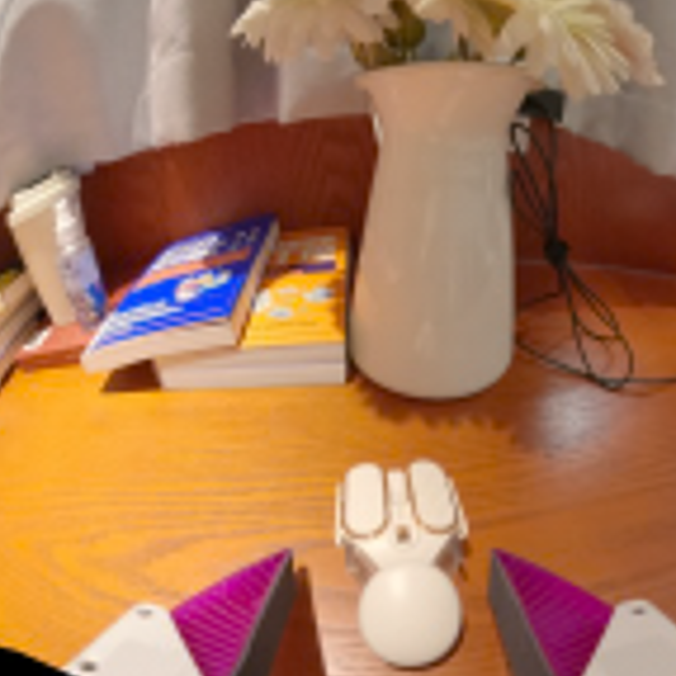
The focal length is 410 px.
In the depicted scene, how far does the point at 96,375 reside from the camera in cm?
34.6

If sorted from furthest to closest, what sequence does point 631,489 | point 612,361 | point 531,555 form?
1. point 612,361
2. point 631,489
3. point 531,555

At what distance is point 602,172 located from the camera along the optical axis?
0.386m

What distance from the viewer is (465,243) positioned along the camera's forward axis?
0.235 m

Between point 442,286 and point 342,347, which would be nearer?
point 442,286

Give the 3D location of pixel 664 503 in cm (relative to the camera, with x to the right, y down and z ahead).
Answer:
(20.9, 10.0, 18.8)

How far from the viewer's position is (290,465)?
249mm

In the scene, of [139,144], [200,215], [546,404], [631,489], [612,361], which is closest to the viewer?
[631,489]

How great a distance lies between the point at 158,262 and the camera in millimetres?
415

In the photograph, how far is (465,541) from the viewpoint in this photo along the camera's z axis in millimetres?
194

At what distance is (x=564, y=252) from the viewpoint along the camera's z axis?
0.902ft

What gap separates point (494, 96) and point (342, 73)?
0.157 metres

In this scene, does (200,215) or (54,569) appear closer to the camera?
(54,569)

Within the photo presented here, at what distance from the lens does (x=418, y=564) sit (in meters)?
0.154

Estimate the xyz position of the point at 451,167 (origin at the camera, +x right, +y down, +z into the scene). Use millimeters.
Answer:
(61, -98, 214)

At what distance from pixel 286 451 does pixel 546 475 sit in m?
0.166

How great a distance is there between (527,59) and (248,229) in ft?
1.149

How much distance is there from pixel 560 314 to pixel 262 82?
35.8 cm

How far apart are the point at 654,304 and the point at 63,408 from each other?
2.092 ft

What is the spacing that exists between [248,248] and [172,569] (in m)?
0.282

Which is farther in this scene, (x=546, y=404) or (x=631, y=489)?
(x=546, y=404)

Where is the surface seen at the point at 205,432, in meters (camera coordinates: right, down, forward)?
(-0.095, 0.064, 0.277)

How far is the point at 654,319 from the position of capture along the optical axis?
0.360m
